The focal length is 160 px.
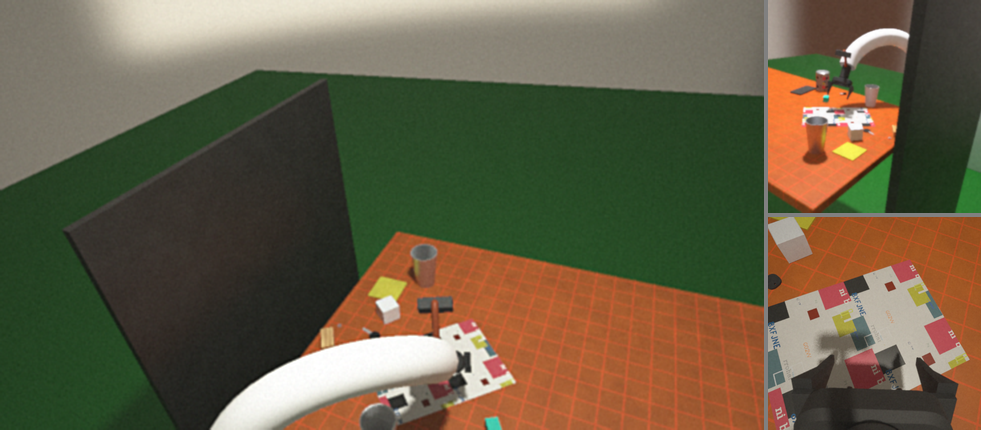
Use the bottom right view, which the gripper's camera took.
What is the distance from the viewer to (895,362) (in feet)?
0.81

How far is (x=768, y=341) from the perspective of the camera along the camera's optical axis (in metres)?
0.25

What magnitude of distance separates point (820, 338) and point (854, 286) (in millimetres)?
109

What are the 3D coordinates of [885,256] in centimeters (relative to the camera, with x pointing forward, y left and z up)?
(31.0, -2.2, 13.1)

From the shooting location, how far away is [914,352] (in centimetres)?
25.3

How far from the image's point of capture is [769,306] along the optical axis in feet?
0.87

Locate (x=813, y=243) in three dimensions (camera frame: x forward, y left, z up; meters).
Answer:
(0.310, 0.119, 0.155)

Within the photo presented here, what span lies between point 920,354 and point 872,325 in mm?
90

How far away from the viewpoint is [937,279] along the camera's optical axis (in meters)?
0.30

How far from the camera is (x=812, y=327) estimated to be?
0.843 feet

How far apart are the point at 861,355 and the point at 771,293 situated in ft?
0.61

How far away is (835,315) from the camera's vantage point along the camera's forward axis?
266mm

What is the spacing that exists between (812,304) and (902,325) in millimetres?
157

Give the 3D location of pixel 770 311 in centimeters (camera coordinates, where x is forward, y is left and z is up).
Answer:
(26.1, 17.1, 1.9)

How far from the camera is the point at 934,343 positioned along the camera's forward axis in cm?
26.0

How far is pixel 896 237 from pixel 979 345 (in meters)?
0.26

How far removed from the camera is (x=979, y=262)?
1.046 ft
